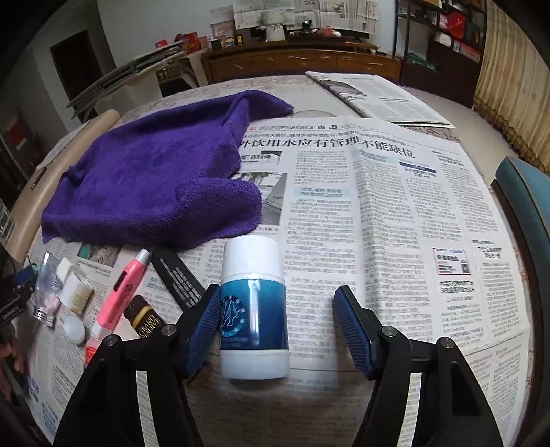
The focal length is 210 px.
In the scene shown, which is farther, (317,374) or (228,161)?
(228,161)

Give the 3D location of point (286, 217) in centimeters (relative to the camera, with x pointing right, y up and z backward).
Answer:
(0.6, 1.4, -16.3)

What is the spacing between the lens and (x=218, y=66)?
1.470 m

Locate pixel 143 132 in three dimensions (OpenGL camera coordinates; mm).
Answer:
(-229, 173, -273)

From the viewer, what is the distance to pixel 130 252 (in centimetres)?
15.8

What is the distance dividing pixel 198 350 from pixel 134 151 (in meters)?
0.319

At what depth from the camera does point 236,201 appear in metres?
0.143

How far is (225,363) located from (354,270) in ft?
0.319

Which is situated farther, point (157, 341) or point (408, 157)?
point (408, 157)

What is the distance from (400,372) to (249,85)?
0.486 m

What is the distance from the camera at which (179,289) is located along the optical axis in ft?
0.416

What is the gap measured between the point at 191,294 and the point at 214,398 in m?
0.070

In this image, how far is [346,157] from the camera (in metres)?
0.193

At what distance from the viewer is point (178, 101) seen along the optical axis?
37.4 cm

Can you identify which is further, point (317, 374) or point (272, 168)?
point (272, 168)

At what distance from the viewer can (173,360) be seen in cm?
5.9

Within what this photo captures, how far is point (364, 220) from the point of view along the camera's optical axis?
0.502ft

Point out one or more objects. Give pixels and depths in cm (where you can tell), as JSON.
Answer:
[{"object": "teal chair", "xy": [526, 213]}, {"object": "blue label", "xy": [254, 309], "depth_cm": 9.5}, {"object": "white cap", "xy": [74, 330]}, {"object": "black tube", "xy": [179, 275], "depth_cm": 13.2}, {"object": "brown tube", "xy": [144, 316], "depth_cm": 11.7}]
